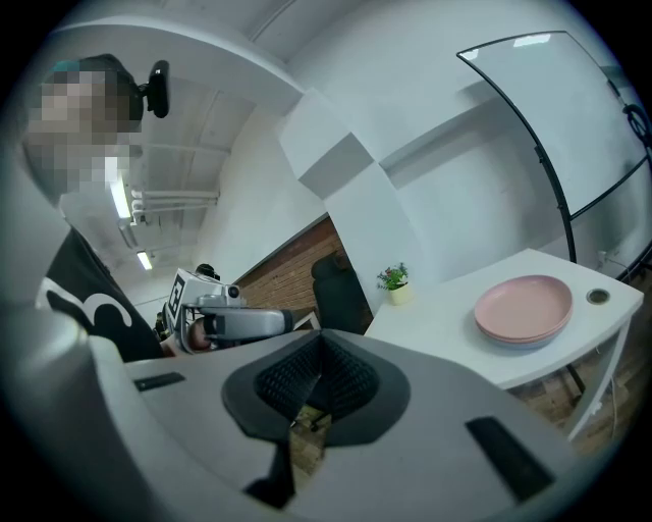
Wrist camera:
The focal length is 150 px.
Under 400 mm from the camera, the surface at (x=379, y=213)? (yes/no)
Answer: no
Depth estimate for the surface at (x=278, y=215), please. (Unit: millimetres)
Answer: I'd say 1345 mm.
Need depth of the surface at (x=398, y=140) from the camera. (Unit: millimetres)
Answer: The depth is 668 mm.
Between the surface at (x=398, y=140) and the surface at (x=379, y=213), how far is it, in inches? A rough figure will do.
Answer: Close to 17 in.
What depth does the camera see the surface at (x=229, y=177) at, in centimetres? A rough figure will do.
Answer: Its depth is about 180 cm.
